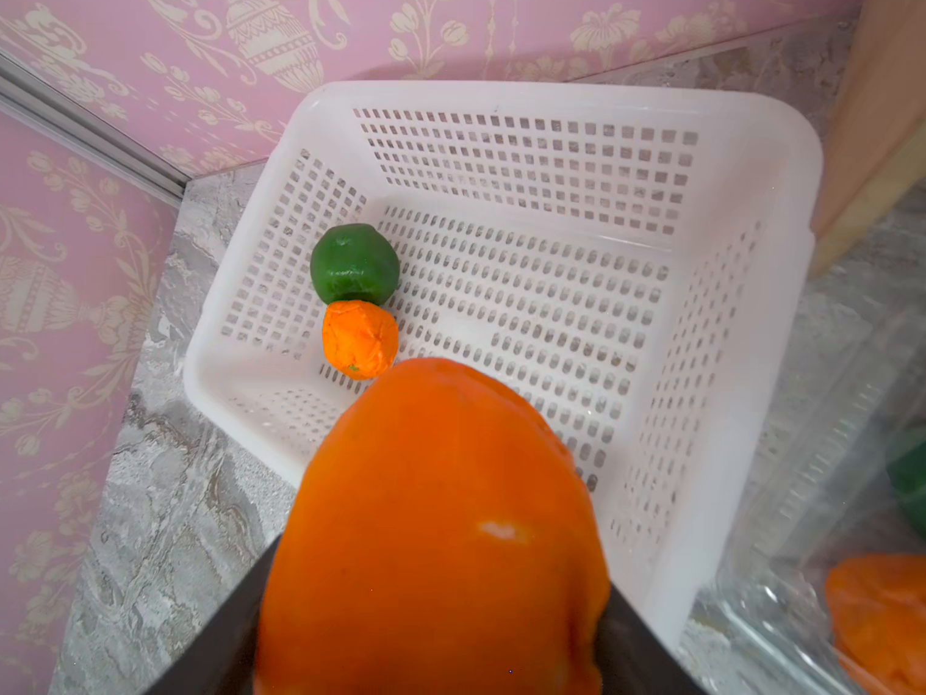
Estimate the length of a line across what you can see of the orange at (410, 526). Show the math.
Real span ≈ 5.6 cm
Edge pixels: (287, 526), (597, 526)
Span in the image = 597 − 287 = 310 px
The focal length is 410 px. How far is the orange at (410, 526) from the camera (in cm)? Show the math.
Depth = focal length × real span / span in the image = 410 × 5.6 / 310 = 7.4 cm
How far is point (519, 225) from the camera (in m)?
0.343
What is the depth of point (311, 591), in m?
0.066
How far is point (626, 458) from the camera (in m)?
0.266
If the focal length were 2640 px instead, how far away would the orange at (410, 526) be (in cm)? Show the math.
Depth = focal length × real span / span in the image = 2640 × 5.6 / 310 = 47.7 cm
